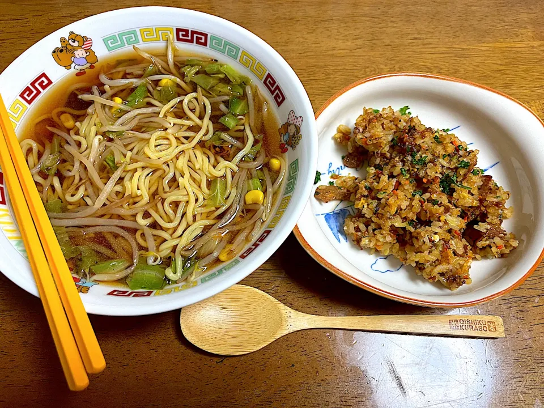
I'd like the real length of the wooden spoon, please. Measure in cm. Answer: Around 20.0 cm long.
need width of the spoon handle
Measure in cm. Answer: About 1.1 cm across.
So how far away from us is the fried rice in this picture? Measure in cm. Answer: 25.6 cm or so.
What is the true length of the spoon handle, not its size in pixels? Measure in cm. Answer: It's 12.8 cm long.
